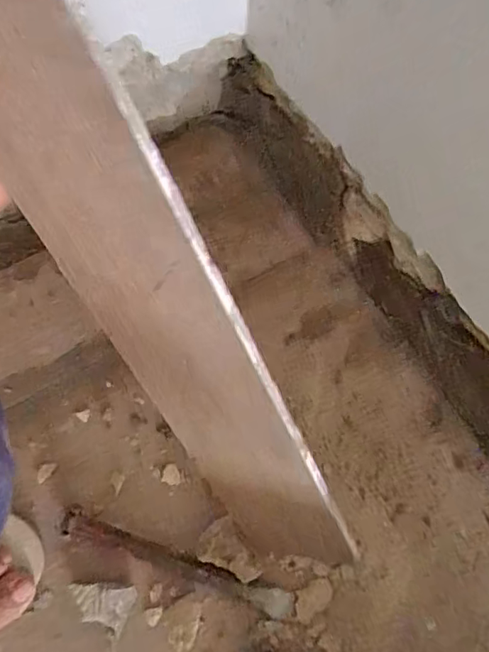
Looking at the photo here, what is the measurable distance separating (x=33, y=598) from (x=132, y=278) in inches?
12.62

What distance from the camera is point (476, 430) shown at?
51.8 cm

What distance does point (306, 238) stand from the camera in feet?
1.878

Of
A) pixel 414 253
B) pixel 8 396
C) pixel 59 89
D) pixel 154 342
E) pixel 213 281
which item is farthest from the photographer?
pixel 8 396

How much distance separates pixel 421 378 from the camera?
0.532 metres

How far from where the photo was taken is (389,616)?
0.463 m

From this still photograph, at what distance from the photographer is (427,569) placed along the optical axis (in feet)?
1.560

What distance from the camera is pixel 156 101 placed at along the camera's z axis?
0.535 metres

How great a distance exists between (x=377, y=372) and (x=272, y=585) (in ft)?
0.718

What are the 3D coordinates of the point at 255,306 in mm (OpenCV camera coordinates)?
(11, -23, 544)

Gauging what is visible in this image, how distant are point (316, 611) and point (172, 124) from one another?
1.721 feet

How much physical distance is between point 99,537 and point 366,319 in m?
0.333

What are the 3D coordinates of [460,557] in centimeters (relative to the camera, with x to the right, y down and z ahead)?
(18.5, 19.7, 47.9)

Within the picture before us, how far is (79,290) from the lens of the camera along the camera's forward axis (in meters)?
0.299

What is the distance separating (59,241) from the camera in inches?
10.78

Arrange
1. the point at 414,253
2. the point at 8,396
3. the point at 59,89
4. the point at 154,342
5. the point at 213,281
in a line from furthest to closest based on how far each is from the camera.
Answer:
the point at 8,396, the point at 414,253, the point at 154,342, the point at 213,281, the point at 59,89

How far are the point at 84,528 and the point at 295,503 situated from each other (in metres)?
0.199

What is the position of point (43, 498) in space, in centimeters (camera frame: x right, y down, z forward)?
(-18.5, 15.6, 46.8)

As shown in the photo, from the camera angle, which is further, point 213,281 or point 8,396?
point 8,396

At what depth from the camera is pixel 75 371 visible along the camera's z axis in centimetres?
51.1

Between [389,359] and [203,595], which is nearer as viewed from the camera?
[203,595]

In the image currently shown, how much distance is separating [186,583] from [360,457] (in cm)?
19.2

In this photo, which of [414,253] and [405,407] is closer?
[414,253]
